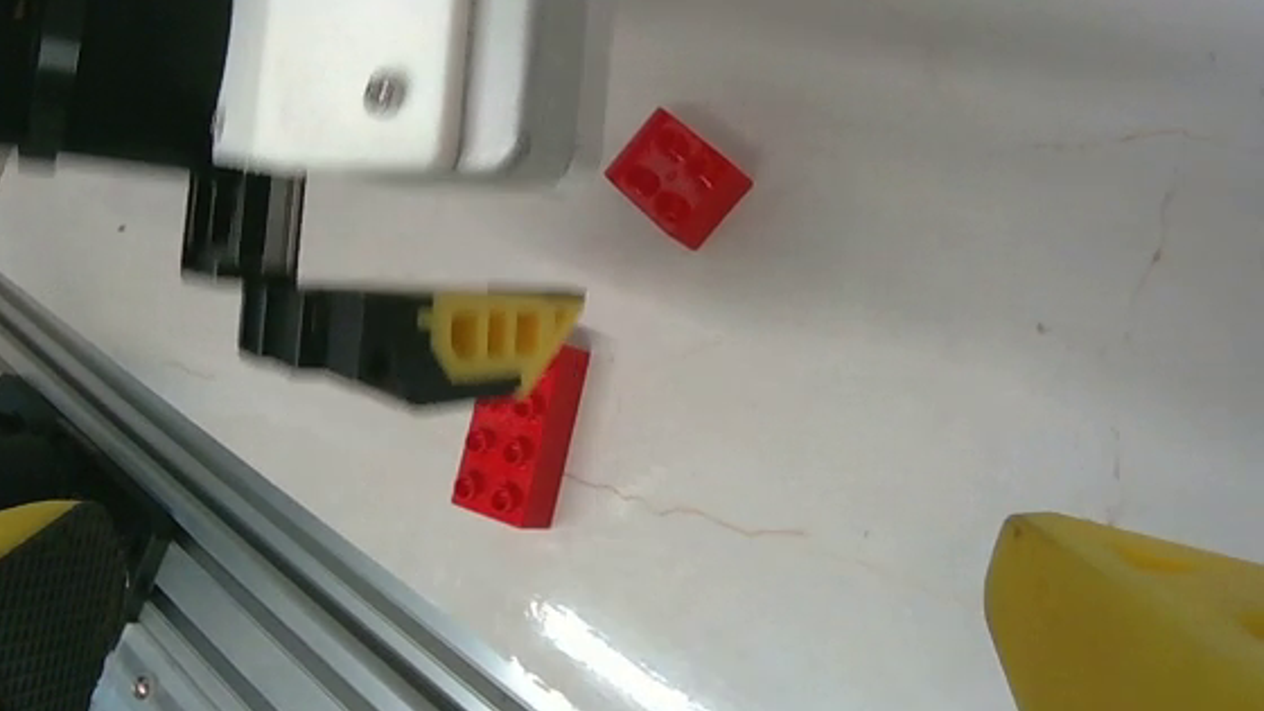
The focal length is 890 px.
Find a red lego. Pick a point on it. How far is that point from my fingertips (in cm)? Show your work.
Where the fingertips would meet: at (550, 549), depth ≈ 9.4 cm
Red lego: at (520, 436), depth ≈ 30.8 cm
Forward = object depth - fingertip depth = 30.8 - 9.4 = 21.4 cm
Right of the fingertips ≈ -0.7 cm
Down from the fingertips ≈ 3.7 cm
Distance = √(forward² + right² + down²) = √(21.4² + (-0.7)² + 3.7²) = 21.7 cm
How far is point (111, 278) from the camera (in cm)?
51.1
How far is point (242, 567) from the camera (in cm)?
39.3
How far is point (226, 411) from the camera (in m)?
0.423
